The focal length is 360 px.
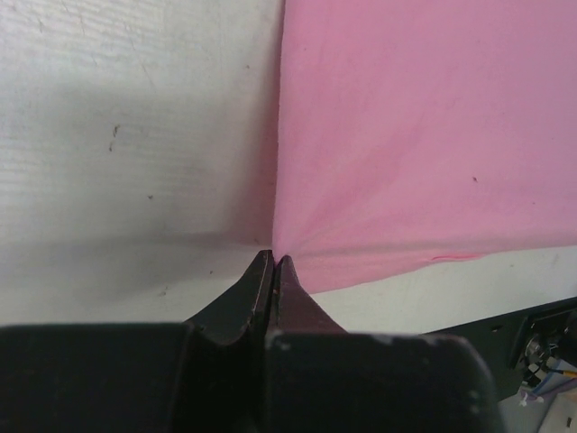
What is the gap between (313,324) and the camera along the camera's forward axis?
78 mm

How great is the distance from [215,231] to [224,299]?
0.086 meters

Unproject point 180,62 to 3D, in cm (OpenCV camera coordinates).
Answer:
(-4.3, -6.4, 14.3)

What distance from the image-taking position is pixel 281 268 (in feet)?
0.399

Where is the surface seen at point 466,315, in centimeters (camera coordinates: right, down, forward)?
(16.5, 8.7, 32.3)

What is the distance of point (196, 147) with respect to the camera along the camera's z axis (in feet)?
0.515

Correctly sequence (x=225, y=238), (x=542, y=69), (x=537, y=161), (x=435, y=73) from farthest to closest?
1. (x=537, y=161)
2. (x=542, y=69)
3. (x=435, y=73)
4. (x=225, y=238)

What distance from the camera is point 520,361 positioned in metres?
0.413

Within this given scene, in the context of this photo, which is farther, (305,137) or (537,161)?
(537,161)

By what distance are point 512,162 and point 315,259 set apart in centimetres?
17.7

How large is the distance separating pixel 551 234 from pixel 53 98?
0.407 m

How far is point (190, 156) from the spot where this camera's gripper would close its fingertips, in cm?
6.0

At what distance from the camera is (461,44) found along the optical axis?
0.203 metres

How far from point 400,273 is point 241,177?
0.147 m

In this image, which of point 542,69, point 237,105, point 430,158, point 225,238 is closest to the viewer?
point 237,105

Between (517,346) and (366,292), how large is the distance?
0.282 m

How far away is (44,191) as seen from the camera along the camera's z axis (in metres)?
0.135

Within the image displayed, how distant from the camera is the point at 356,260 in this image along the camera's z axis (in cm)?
22.8

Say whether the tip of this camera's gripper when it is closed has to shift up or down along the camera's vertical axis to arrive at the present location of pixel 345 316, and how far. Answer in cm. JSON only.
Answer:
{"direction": "down", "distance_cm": 4.8}

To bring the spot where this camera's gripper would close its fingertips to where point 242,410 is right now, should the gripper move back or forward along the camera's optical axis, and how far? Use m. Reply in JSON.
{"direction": "back", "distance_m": 0.082}

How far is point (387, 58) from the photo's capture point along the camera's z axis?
0.597ft

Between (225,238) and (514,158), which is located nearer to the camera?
(225,238)

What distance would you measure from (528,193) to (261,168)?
0.244 m

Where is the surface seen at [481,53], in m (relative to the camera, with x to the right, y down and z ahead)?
(0.119, -0.101, 0.213)

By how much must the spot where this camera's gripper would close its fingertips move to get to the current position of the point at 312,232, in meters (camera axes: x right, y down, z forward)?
(0.019, -0.011, 0.049)

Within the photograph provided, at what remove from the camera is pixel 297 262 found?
20.3cm

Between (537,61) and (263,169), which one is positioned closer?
(263,169)
